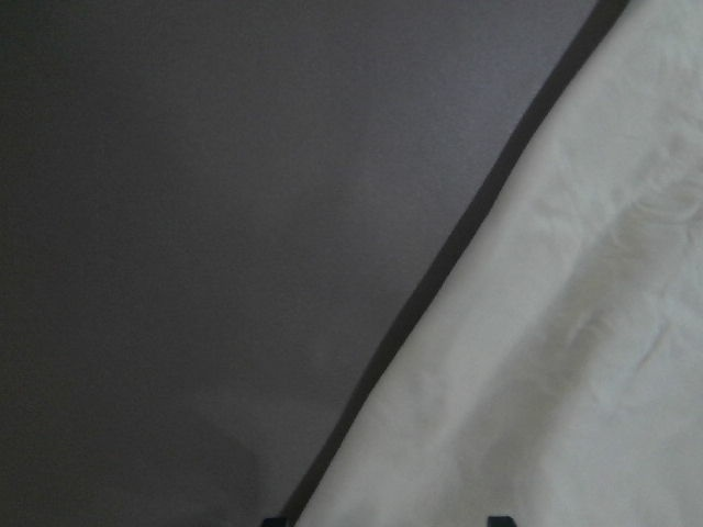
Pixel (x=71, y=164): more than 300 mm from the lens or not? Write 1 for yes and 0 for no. 0
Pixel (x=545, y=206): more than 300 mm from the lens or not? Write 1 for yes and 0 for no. 0
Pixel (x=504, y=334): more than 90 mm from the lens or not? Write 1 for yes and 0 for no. 1
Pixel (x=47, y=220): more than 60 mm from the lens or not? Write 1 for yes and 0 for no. 1
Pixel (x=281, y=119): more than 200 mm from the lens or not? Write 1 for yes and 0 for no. 0
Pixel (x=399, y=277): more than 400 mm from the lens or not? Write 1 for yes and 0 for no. 0
